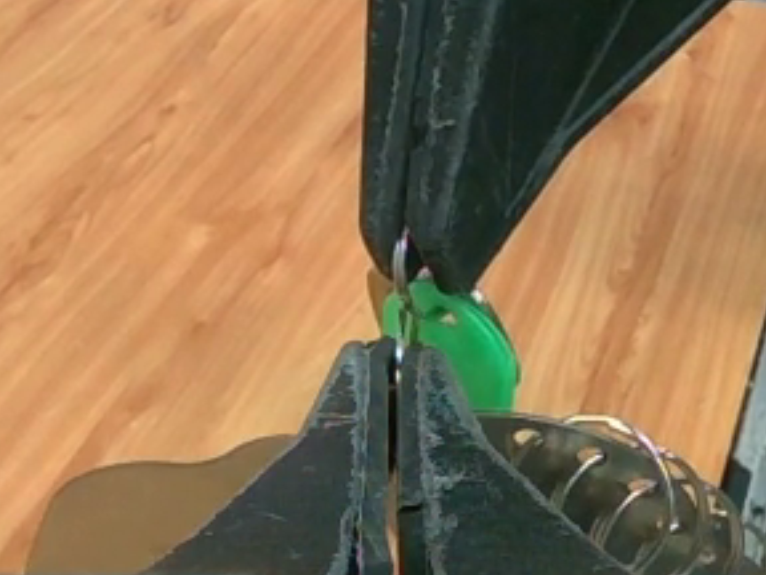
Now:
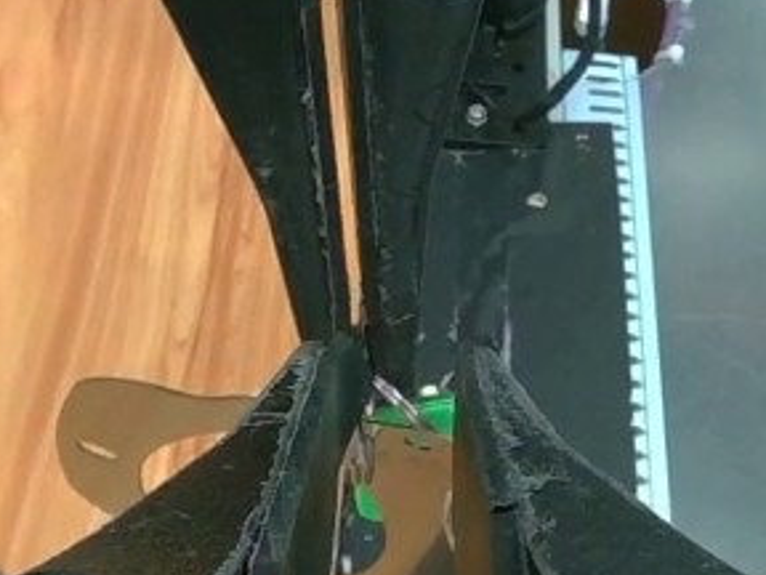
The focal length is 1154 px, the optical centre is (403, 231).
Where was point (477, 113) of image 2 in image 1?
out of view
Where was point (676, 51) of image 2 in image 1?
out of view
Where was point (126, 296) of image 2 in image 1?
hidden
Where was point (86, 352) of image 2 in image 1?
hidden
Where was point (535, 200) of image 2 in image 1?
out of view
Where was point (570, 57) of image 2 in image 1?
out of view
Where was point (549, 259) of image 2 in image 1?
out of view
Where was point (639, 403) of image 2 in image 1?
out of view
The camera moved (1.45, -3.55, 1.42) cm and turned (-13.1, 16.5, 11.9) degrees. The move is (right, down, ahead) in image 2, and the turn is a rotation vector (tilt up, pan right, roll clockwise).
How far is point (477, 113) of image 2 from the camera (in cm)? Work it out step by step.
In image 1: out of view, so can't triangulate
Estimated depth ~ 55.9 cm
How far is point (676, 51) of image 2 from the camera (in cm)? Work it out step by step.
In image 1: out of view, so can't triangulate
Estimated depth ~ 60.3 cm
